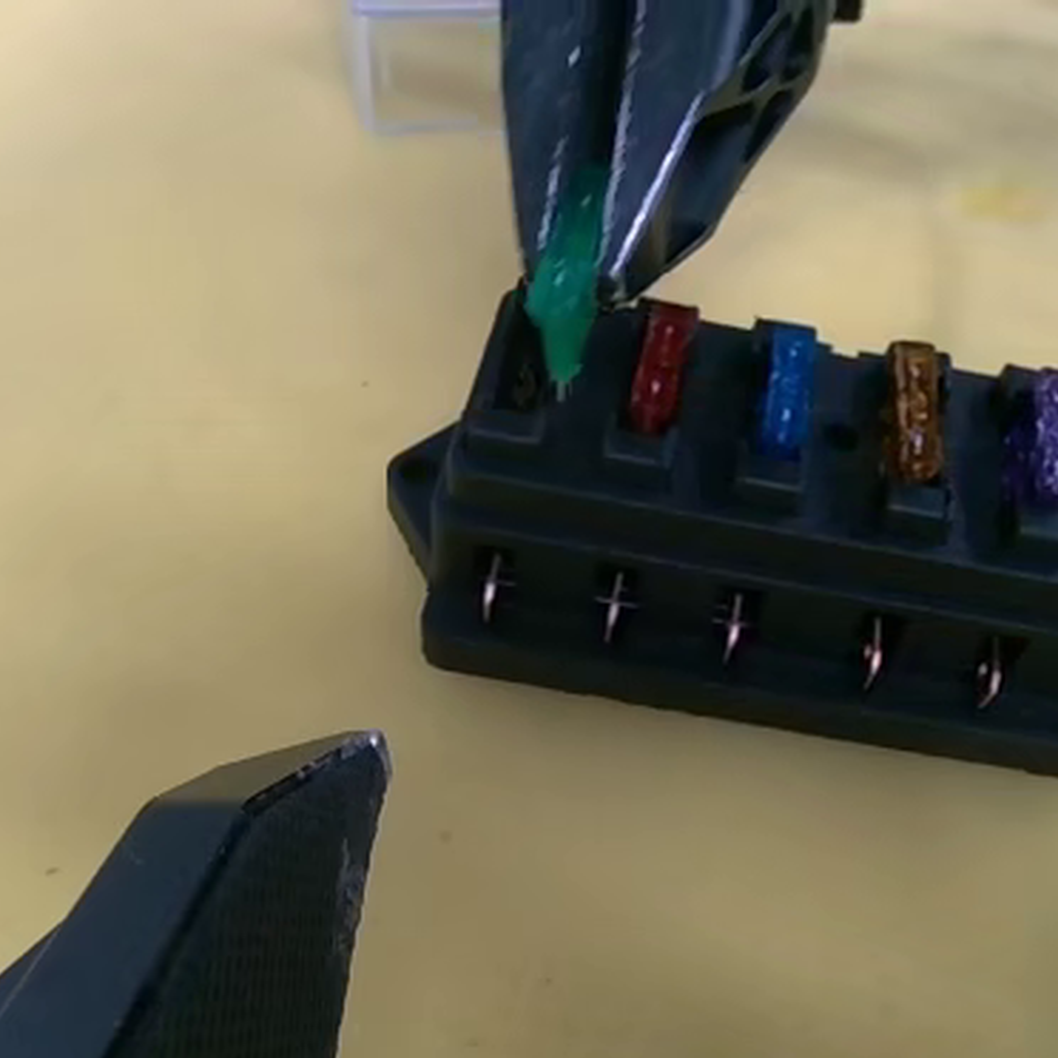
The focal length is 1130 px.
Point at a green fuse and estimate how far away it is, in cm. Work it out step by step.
Pixel: (567, 300)
Edges: (554, 382), (569, 183)
Span in pixels = sqrt((569 - 554)^2 + (382 - 183)^2) = 200 px
True span ≈ 2.1 cm
Depth = focal length * true span / span in pixels = 1130 * 2.1 / 200 = 11.9 cm
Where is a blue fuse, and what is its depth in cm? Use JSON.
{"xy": [786, 385], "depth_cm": 14.0}
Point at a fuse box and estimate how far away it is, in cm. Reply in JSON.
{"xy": [806, 584], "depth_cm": 13.8}
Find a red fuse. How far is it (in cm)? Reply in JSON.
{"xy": [666, 368], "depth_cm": 13.8}
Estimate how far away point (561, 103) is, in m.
0.12
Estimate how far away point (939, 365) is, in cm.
14.8
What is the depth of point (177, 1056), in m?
0.06
